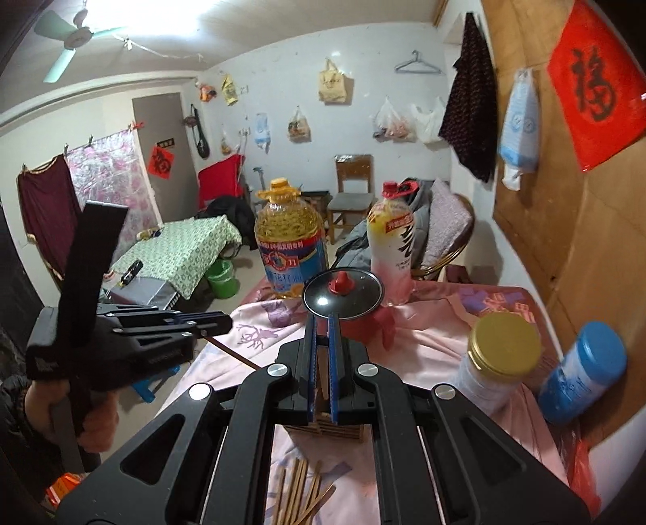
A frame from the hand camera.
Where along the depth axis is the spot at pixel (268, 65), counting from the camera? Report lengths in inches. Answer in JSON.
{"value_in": 77.1}

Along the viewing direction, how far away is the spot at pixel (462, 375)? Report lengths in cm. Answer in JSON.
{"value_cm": 32.8}

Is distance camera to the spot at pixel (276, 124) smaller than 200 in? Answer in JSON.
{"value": true}

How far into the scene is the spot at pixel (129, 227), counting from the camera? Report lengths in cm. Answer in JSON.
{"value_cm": 189.5}

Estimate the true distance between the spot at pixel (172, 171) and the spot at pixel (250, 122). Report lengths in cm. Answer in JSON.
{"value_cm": 109.6}

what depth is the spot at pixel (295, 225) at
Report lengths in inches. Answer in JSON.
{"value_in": 21.2}

